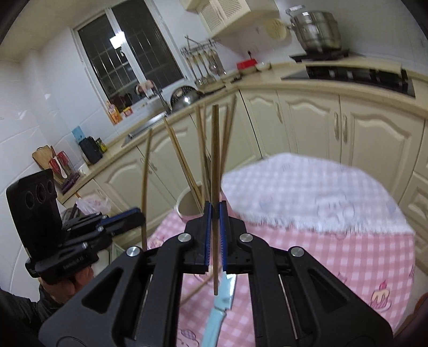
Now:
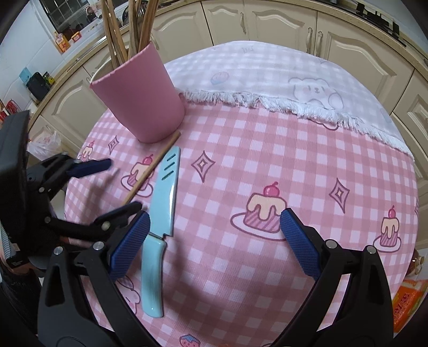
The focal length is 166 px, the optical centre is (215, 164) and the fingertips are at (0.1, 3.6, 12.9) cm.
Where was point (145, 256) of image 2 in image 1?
[210, 321]
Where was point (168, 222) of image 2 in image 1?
[229, 302]
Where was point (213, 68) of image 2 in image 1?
[260, 189]
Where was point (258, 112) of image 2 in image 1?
[291, 232]
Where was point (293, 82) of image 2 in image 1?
[318, 200]
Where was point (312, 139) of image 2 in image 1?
[325, 248]
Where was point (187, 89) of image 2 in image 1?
[242, 211]
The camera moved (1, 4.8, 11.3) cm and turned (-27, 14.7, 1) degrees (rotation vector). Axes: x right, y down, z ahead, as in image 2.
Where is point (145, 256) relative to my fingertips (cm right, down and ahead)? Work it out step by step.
Match in image 1: (210, 321)
Lens distortion: too large to triangulate
Estimated depth ≈ 13.5 cm
Right of the camera ≈ -7.0 cm
Down from the camera ≈ 9.2 cm
From the fingertips = (right, down, depth) − fingertips = (-7.0, 9.2, 13.5) − (0.1, 3.6, 12.9) = (-7.1, 5.6, 0.6) cm
Would closing now pinch that exact spot? no
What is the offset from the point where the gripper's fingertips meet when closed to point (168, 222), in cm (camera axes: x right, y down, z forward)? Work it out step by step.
Match in image 1: (229, 302)
Lens distortion: too large to triangulate
Estimated depth ≈ 14.7 cm
Right of the camera ≈ -4.5 cm
Down from the camera ≈ 5.6 cm
From the fingertips = (right, down, depth) − fingertips = (-4.5, 5.6, 14.7) − (0.1, 3.6, 12.9) = (-4.6, 2.0, 1.8) cm
Would closing now pinch that exact spot? no
